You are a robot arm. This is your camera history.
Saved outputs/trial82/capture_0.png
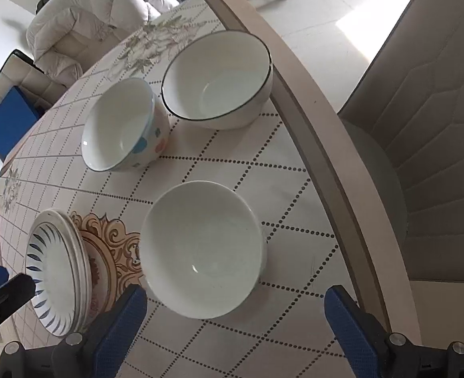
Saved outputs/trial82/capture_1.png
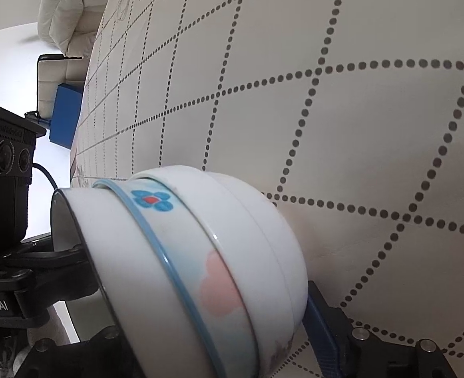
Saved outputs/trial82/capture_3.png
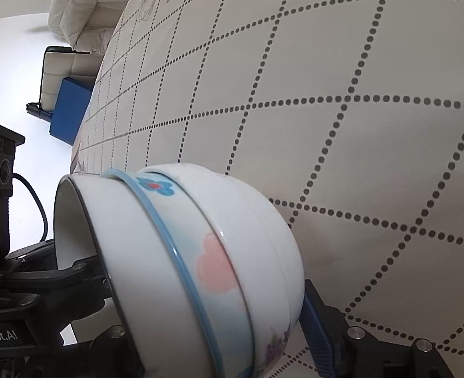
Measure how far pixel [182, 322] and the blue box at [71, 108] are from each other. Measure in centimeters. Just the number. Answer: 119.2
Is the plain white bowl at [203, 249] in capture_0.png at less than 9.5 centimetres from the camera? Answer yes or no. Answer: No.
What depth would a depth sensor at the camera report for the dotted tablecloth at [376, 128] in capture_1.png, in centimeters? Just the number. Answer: 7.9
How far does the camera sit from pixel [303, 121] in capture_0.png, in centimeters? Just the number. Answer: 24.1
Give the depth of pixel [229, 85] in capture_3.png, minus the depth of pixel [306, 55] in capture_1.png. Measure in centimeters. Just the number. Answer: 6.4
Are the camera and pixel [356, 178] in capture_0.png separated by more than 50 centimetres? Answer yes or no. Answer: No.
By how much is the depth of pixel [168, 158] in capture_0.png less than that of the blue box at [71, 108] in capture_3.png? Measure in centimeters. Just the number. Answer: 62.2
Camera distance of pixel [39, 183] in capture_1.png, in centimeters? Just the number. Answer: 87.9
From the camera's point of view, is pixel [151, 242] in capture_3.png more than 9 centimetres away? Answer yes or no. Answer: No.
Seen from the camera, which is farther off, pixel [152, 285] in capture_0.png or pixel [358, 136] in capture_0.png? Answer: pixel [358, 136] in capture_0.png
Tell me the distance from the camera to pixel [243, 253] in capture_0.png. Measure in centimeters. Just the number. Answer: 21.7
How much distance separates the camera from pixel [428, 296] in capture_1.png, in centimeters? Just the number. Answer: 6.9
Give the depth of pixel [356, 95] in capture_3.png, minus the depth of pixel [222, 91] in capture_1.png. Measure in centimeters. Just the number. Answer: -3.2
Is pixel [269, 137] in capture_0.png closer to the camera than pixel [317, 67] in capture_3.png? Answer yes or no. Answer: No.
